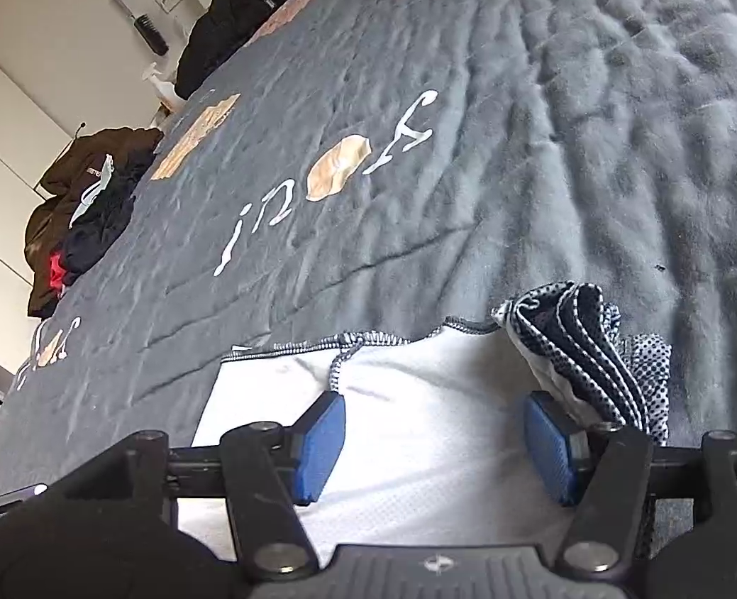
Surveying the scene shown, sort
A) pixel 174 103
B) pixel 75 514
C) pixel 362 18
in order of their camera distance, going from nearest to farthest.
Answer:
1. pixel 75 514
2. pixel 362 18
3. pixel 174 103

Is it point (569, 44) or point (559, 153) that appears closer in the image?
point (559, 153)

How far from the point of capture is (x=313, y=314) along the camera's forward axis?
0.914 ft

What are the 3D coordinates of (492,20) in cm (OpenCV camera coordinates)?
(9.0, -21.2, 35.5)

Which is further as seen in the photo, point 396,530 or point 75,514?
point 396,530

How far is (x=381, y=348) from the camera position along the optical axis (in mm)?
209

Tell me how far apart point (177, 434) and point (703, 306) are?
11.19 inches

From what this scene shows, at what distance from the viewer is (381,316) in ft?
0.793

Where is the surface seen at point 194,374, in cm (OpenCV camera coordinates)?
(-11.5, 4.9, 33.2)

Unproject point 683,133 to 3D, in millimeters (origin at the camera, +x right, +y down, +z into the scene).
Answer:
(123, -65, 174)

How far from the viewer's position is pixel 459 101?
0.311 m

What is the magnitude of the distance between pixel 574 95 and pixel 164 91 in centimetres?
185.1

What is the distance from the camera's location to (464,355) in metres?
0.181

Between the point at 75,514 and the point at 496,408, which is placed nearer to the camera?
the point at 75,514

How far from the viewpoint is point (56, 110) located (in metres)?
2.182

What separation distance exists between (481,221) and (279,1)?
48.92 inches

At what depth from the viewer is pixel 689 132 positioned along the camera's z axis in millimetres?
172

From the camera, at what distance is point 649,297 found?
0.506 ft

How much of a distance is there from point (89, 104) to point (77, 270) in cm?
183.1

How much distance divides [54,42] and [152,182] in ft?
5.837

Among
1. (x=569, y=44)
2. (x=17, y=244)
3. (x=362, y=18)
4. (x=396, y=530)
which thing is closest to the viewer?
(x=396, y=530)

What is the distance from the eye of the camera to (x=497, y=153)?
0.253 metres

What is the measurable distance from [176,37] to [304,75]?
1636mm
